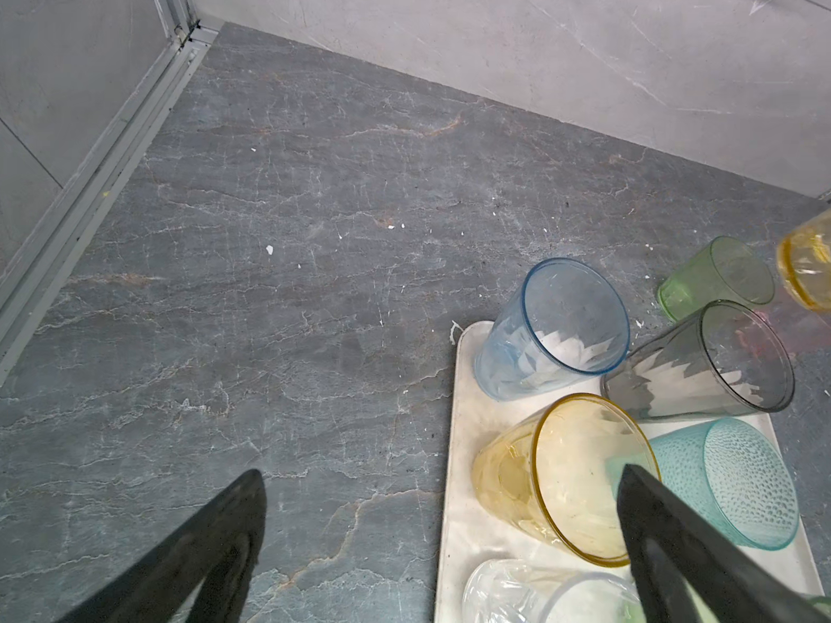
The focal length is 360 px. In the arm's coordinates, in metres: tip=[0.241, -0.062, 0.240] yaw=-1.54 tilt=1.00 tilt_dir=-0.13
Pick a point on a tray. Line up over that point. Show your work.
Tray: pixel (477, 538)
Going straight down, the gripper lands at: (373, 502)
Error right in the image ≈ 0.088 m
Error up in the image ≈ -0.026 m
Image right, in the arm's axes = (cos(yaw), sin(yaw)) = (cos(-1.54), sin(-1.54)) = (0.031, -1.000)
Image up, in the arm's axes = (-sin(yaw), cos(yaw)) = (1.000, 0.031)
Move = error right × image right + error up × image up = 0.088 × (0.031, -1.000) + (-0.026) × (1.000, 0.031) = (-0.023, -0.089) m
New position = tip + move = (0.241, -0.062) + (-0.023, -0.089) = (0.218, -0.151) m
Length of the move = √((-0.023)² + (-0.089)²) = 0.092 m
Already lined up (within 0.02 m)? 0.092 ≥ 0.02, so no
